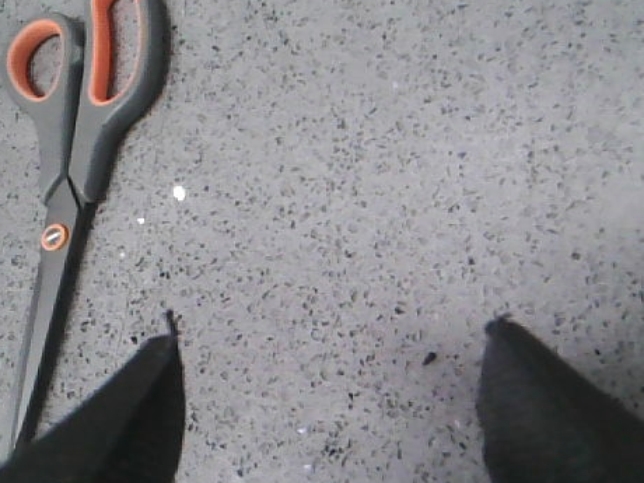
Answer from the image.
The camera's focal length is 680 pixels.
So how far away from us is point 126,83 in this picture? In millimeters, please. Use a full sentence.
The depth of point 126,83 is 290 millimeters.

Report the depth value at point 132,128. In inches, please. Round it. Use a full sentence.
The distance from the camera to point 132,128 is 11 inches.

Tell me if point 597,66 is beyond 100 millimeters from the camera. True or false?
true

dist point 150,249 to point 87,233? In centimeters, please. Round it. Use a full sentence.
The distance separating point 150,249 and point 87,233 is roughly 3 centimeters.

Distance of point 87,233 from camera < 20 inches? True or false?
true

